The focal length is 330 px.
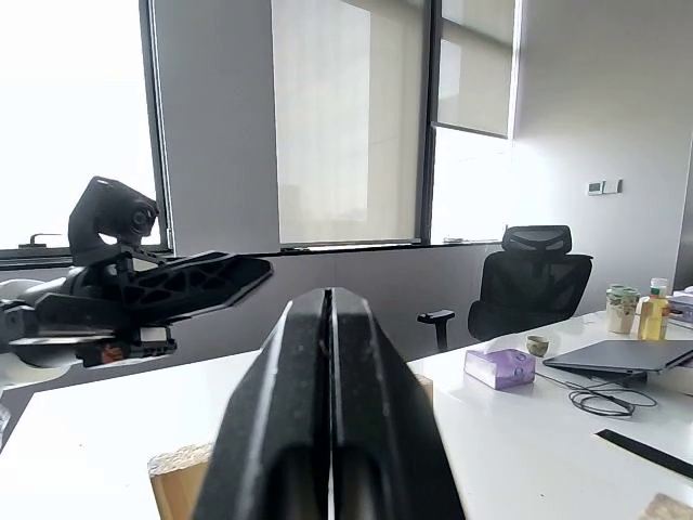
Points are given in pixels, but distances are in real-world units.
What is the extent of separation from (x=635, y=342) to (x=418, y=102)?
1684 millimetres

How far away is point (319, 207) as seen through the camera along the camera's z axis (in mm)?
1764

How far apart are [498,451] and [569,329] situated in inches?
30.22

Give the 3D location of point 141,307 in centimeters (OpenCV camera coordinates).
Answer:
(-12.3, 1.8, 20.9)

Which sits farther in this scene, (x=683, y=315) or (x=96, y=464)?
(x=683, y=315)

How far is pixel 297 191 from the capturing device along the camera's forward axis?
168.6 centimetres

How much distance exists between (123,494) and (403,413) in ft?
1.828

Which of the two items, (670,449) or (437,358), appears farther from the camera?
(437,358)

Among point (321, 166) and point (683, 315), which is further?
point (321, 166)

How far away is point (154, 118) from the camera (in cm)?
135.1

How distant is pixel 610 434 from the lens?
1.852ft

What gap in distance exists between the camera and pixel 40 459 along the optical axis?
0.506 meters

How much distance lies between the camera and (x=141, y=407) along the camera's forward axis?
66.0cm

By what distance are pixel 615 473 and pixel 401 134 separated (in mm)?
1865

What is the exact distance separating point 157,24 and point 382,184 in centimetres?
125.1

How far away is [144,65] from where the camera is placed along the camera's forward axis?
4.309 feet

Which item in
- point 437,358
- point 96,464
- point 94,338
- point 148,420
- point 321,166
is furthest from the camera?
point 321,166

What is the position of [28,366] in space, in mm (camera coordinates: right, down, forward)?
(-209, 60, 221)

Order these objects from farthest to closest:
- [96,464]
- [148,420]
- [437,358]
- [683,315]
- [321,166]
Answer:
[321,166], [683,315], [437,358], [148,420], [96,464]

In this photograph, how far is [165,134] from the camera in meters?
1.294

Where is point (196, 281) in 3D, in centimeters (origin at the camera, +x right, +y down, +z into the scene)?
(-9.0, 0.2, 21.3)

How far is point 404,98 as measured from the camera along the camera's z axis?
1.930 m

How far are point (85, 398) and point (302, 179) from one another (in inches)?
51.46
